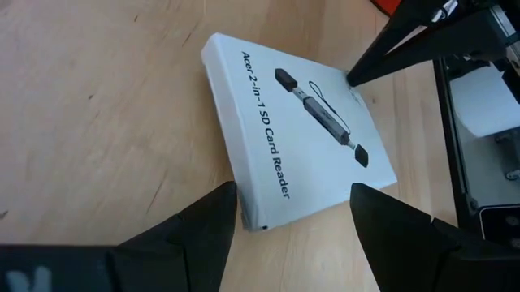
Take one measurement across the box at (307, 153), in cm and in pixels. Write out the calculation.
True size ≈ 8.6 cm
Edges: (283, 53), (322, 210)
Size in pixels = √((322 − 283)² + (210 − 53)²) = 162 px
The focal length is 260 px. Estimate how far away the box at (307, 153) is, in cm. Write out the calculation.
Depth = focal length × true size / size in pixels = 260 × 8.6 / 162 = 13.8 cm
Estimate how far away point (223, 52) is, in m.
0.116
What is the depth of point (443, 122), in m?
0.305
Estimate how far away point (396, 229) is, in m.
0.073
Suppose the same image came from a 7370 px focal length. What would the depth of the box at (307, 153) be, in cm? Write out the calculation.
Depth = focal length × true size / size in pixels = 7370 × 8.6 / 162 = 391.2 cm
